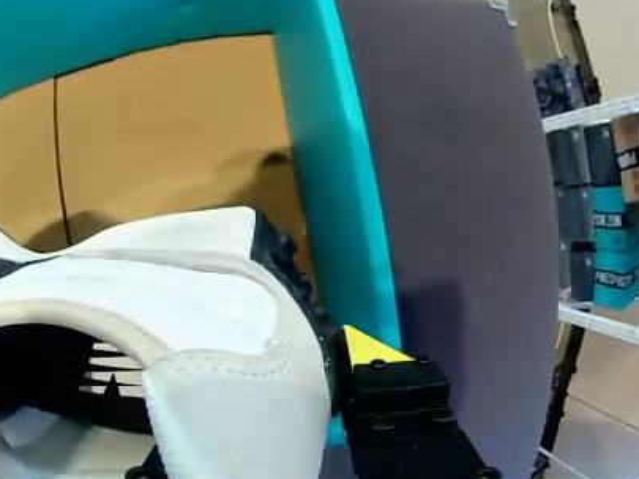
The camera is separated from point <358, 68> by 28 centimeters.
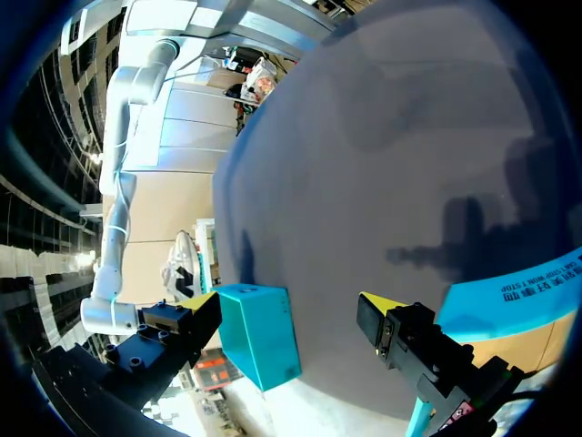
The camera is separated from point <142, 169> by 167 centimeters.
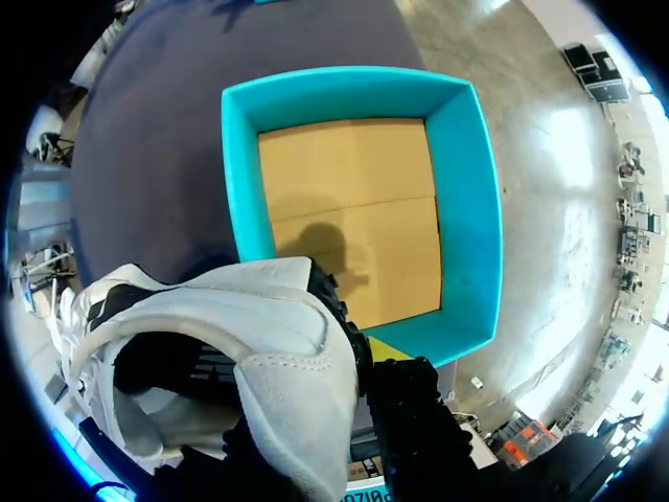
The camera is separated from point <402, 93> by 23 centimeters.
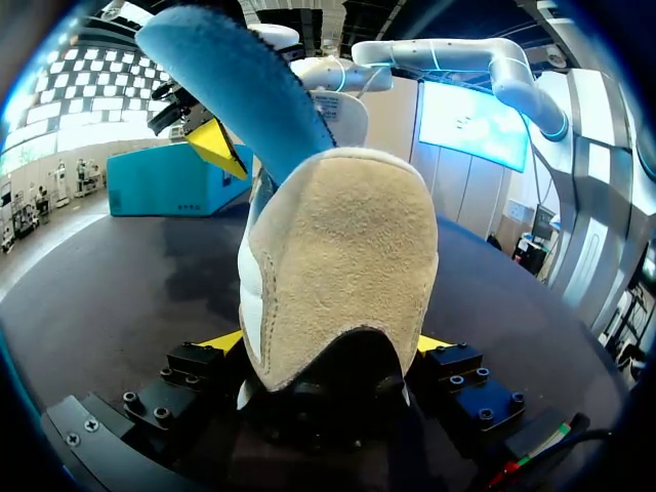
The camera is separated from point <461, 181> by 206 centimeters.
